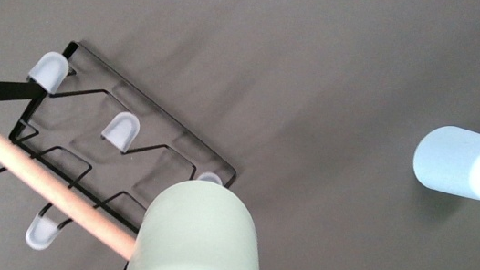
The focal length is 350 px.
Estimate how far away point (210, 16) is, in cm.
36.9
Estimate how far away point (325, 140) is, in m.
0.403
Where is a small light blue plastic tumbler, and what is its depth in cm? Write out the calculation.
Pixel: (453, 161)
Endpoints: (451, 194), (464, 129)
Size in pixels = √((464 - 451)² + (194 - 129)²) = 66 px
Actual size ≈ 7.0 cm
Distance from the camera = focal length · actual size / size in pixels = 350 · 7.0 / 66 = 37.1 cm
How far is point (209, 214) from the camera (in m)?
0.155
